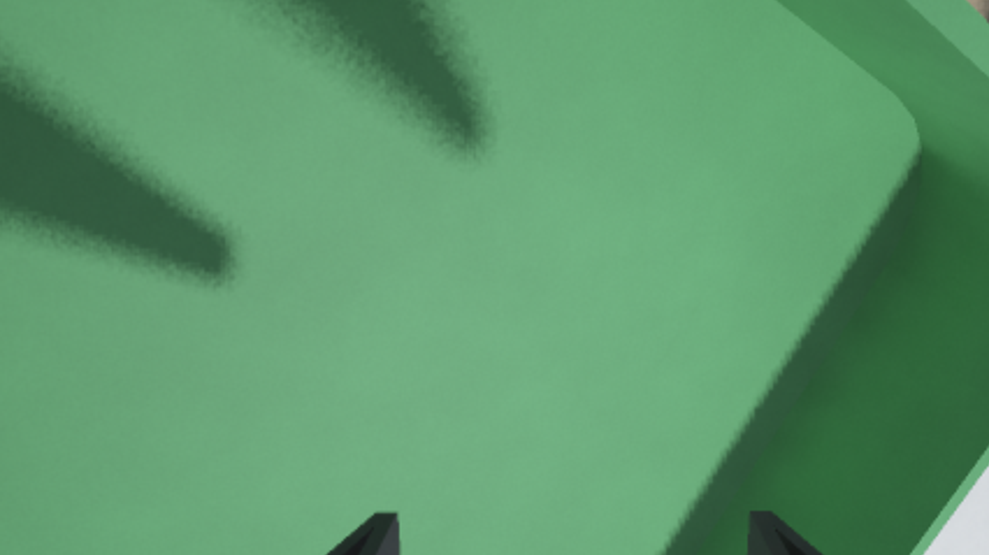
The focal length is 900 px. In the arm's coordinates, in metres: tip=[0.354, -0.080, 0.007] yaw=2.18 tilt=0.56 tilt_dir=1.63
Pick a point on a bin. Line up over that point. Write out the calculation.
Bin: at (402, 265)
Spot straight below the gripper: (426, 331)
Gap right in the picture ≈ -0.004 m
Gap up in the picture ≈ 0.016 m
Picture right, in the arm's axes = (cos(yaw), sin(yaw)) = (cos(2.18), sin(2.18)) = (-0.572, 0.820)
Picture up, in the arm's axes = (-sin(yaw), cos(yaw)) = (-0.820, -0.572)
Move = gap right · picture right + gap up · picture up = -0.004 · (-0.572, 0.820) + 0.016 · (-0.820, -0.572) = (-0.011, -0.012) m
Goal = tip + move = (0.354, -0.080) + (-0.011, -0.012) = (0.343, -0.092) m
Distance to move = √((-0.011)² + (-0.012)²) = 0.016 m
Lined up before moving (within 0.02 m)? 0.016 < 0.02, so yes
